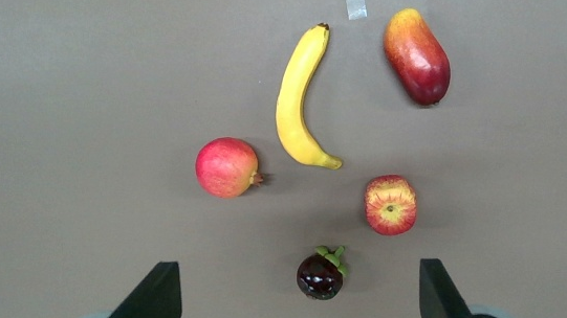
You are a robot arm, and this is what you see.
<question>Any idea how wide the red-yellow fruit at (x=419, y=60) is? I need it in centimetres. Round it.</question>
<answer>around 6 centimetres</answer>
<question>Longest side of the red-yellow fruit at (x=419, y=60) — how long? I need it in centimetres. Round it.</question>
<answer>around 12 centimetres</answer>
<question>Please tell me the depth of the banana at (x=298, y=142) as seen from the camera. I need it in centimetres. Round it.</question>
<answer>around 52 centimetres</answer>
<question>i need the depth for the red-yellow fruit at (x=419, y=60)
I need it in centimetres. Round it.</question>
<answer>around 48 centimetres</answer>
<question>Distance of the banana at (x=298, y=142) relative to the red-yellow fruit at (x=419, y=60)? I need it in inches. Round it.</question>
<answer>around 7 inches</answer>
